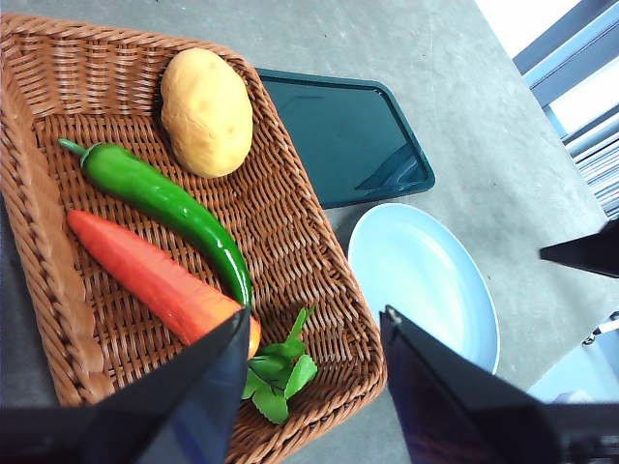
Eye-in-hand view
Query: Which has the larger distance to the camera, the green pepper at (165, 202) or the spot at (366, 129)?
Result: The spot at (366, 129), it's more distant.
Query: the depth at the spot at (127, 390)?
Result: It's about 85 mm away.
Query: The wicker basket at (320, 261) closer than the spot at (452, 358)? (yes/no)
Result: no
Query: Check: the spot at (493, 149) nearer than 2000 mm to camera? (yes/no)
Result: yes
Query: How much extra depth does the spot at (556, 150) have over the spot at (428, 48)?
Result: About 138 mm.
Query: What's the distance to the spot at (162, 16) from the camera position?
Result: Close to 423 mm.
Query: How far is the wicker basket at (320, 261) located from the green pepper at (165, 202)?
Result: I get 116 mm.
